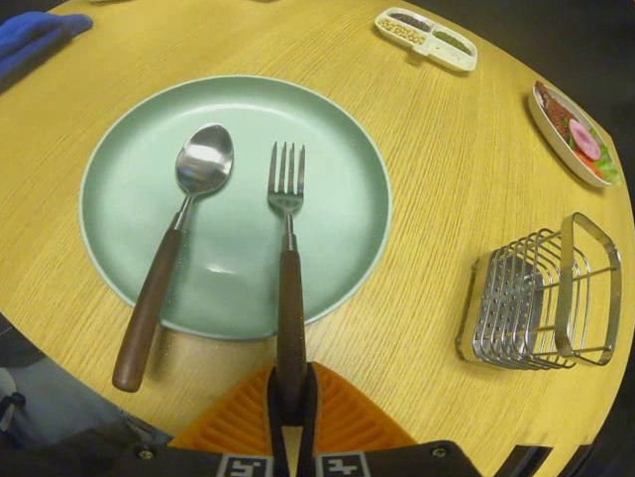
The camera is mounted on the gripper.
1. Which of these two is further from the camera: the spot at pixel (x=109, y=181), the spot at pixel (x=428, y=123)?
The spot at pixel (x=428, y=123)
2. Seen from the camera, which is farther off, the spot at pixel (x=262, y=316) or the spot at pixel (x=216, y=455)?
The spot at pixel (x=262, y=316)
3. When you look at this photo, can you tell me which of the two, the spot at pixel (x=44, y=370) or the spot at pixel (x=299, y=73), is positioned farther away from the camera that took it?
The spot at pixel (x=44, y=370)
4. please estimate depth for the spot at pixel (x=490, y=91)
Roughly 371 mm
5. Can you measure the spot at pixel (x=262, y=316) to the spot at pixel (x=216, y=455)?
Roughly 120 mm
6. how far apart the spot at pixel (x=299, y=73) and the spot at pixel (x=109, y=181)
Roughly 220 mm
7. What is the Euclidean distance between the spot at pixel (x=490, y=91) and the spot at pixel (x=428, y=123)?
Roughly 185 mm
